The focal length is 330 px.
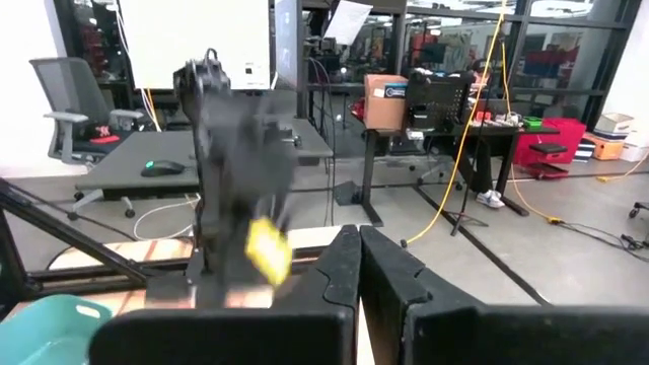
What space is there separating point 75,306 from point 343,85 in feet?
10.940

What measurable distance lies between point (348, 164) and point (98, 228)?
7.891 feet

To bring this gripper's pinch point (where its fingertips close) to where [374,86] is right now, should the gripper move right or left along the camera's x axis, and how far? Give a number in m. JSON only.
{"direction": "right", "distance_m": 0.301}

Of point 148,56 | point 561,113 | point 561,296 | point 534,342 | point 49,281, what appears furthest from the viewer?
point 561,113

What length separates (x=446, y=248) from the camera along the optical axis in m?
2.385

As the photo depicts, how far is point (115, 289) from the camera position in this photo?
2.134 feet

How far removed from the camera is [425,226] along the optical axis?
266.6cm

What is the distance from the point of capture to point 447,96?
2.306 m

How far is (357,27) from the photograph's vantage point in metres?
3.226

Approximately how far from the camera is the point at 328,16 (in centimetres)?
323.4

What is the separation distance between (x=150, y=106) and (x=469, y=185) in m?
2.968

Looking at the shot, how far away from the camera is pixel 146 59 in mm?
2693

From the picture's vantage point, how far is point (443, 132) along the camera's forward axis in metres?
2.430

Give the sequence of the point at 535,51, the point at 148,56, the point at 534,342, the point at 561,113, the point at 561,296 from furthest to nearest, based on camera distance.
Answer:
the point at 561,113
the point at 535,51
the point at 148,56
the point at 561,296
the point at 534,342

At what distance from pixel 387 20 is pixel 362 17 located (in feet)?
1.668

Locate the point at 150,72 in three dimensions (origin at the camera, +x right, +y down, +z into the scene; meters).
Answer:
(-1.524, -0.925, 2.747)

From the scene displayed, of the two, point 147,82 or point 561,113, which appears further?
point 561,113

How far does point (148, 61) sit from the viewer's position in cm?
270.5

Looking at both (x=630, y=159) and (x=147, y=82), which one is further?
(x=630, y=159)

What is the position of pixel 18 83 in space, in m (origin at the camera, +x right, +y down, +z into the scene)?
(-2.556, -0.804, 2.656)

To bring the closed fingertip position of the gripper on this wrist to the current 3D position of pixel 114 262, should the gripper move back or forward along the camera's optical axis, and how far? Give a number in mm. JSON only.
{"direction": "forward", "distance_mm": 523}

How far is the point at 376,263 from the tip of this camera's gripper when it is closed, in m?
0.032

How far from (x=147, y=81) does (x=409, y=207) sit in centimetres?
253.2

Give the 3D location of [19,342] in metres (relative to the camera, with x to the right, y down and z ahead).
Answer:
(-0.470, 0.242, 0.492)

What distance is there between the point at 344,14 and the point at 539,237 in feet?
8.411

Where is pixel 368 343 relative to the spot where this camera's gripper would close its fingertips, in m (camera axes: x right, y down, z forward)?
(0.055, 0.264, 0.461)

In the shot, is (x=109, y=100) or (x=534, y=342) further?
(x=109, y=100)
